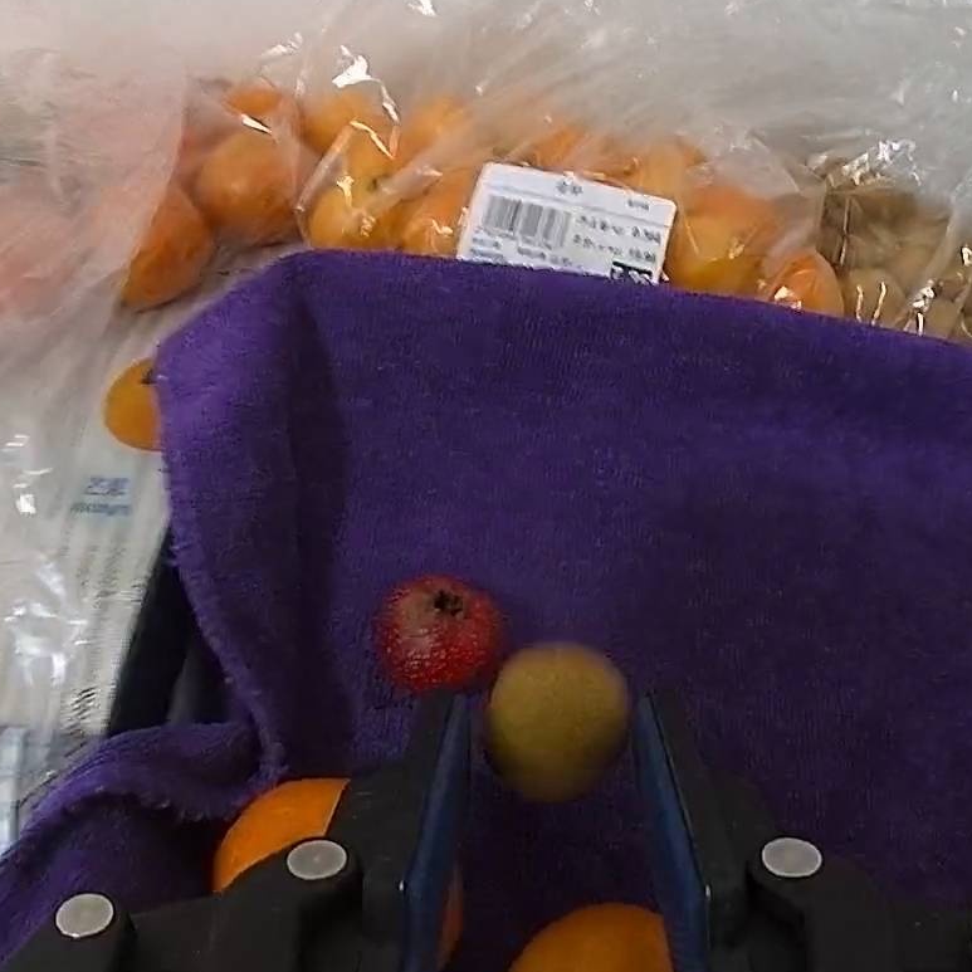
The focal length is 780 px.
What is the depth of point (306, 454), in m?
0.159
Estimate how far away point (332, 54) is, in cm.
19.4
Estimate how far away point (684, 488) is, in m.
0.183
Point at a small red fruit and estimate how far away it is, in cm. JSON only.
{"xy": [440, 633], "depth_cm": 13.6}
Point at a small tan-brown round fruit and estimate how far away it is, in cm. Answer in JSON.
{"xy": [560, 695], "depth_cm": 11.6}
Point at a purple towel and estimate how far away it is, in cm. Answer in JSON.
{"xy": [874, 547], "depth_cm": 18.2}
